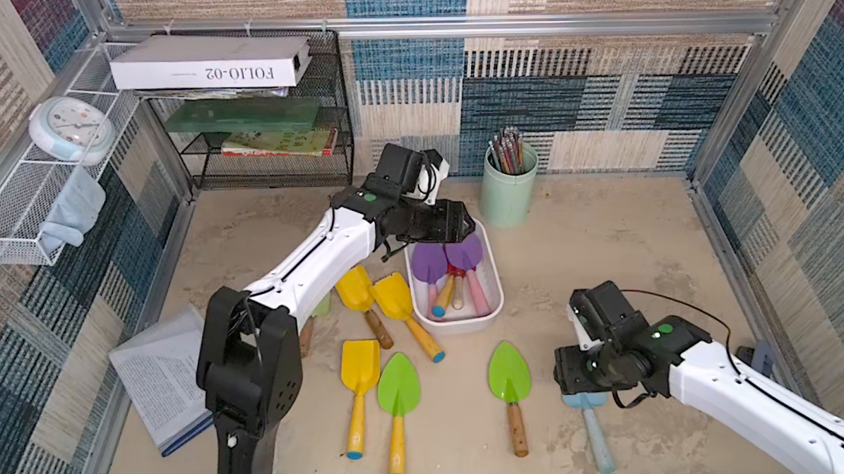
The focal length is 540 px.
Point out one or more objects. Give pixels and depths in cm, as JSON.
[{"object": "white plastic storage box", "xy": [494, 293], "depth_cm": 100.5}, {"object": "yellow scoop right side", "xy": [439, 310], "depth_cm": 95.7}, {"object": "green trowel yellow handle", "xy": [399, 389], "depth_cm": 91.8}, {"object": "coloured pencils bundle", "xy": [506, 146], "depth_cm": 104.7}, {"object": "mint green pencil cup", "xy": [506, 195], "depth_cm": 108.0}, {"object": "yellow scoop yellow handle", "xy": [393, 296], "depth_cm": 102.8}]
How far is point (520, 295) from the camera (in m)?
1.047
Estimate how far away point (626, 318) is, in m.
0.660
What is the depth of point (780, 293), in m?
1.006
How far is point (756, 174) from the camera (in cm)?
107.1
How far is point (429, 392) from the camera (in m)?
0.923
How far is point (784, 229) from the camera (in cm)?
99.3
